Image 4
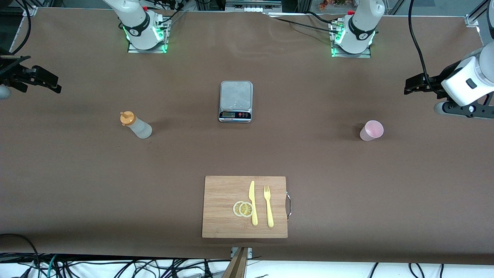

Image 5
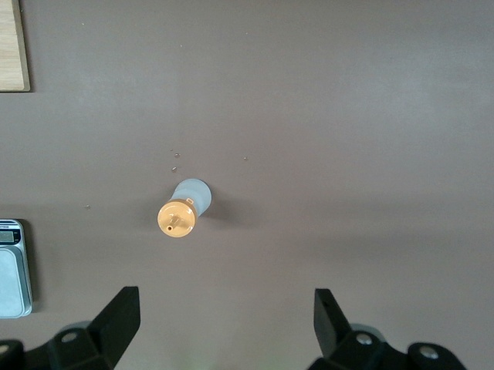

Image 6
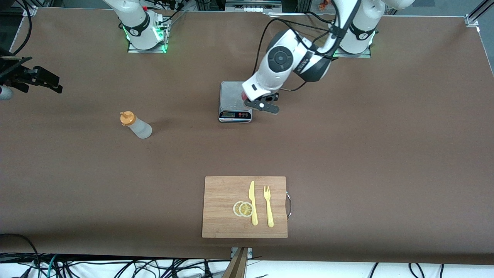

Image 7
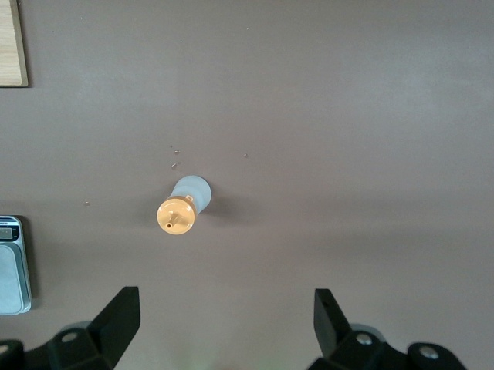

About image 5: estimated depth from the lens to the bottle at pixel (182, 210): 407 millimetres.
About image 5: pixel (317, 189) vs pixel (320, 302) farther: Pixel (317, 189).
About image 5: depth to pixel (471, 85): 541 millimetres.
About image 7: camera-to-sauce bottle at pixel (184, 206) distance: 404 millimetres.
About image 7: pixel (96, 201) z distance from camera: 580 millimetres.
